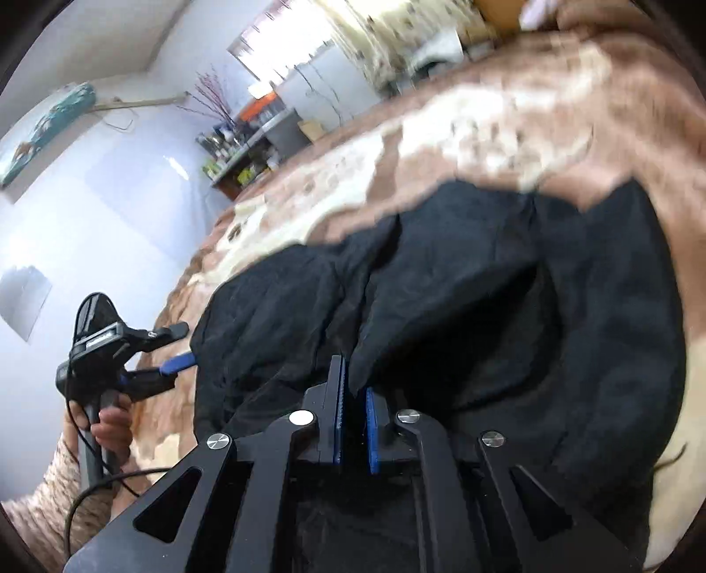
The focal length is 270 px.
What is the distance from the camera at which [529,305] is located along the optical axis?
0.381ft

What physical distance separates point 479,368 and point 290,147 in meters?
1.758

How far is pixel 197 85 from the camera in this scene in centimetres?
138.5

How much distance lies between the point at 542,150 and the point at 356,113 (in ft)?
5.585

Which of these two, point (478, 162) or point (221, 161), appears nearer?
point (478, 162)

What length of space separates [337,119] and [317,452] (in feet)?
6.589

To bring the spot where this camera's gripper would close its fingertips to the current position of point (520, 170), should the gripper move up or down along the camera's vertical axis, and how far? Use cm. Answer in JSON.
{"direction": "up", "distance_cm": 18.5}

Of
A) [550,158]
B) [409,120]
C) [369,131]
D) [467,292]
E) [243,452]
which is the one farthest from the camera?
[369,131]

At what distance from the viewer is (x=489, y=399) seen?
116 millimetres

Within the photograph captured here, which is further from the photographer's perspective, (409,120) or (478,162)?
(409,120)

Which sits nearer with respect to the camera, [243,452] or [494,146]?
[243,452]

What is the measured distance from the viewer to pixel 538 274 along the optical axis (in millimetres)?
118

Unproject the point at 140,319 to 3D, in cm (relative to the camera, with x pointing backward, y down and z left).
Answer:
(-126.7, 13.5, 124.5)

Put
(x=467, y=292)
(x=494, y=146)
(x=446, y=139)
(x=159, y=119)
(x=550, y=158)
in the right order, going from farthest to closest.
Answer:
(x=159, y=119) → (x=446, y=139) → (x=494, y=146) → (x=550, y=158) → (x=467, y=292)

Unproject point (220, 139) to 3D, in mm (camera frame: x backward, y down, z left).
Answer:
(-1724, -1239, 1019)

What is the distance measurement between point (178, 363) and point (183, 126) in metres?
2.270

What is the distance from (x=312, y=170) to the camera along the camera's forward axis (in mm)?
798

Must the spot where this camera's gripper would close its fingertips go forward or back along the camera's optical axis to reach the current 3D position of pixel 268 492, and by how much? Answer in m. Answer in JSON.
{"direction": "back", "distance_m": 0.079}

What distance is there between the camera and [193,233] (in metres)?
1.639

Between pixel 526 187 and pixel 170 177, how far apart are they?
2080mm

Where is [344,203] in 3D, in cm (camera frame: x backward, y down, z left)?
(-49.0, -17.4, 0.9)

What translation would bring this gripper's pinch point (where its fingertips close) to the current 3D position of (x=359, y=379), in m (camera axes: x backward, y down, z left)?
(0.020, -0.002, -0.003)

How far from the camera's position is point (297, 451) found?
0.227 ft

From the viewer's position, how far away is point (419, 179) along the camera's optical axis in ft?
1.271

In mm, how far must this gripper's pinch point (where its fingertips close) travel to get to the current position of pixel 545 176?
283

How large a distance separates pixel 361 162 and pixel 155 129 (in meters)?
1.940

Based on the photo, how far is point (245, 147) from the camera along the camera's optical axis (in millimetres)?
1497
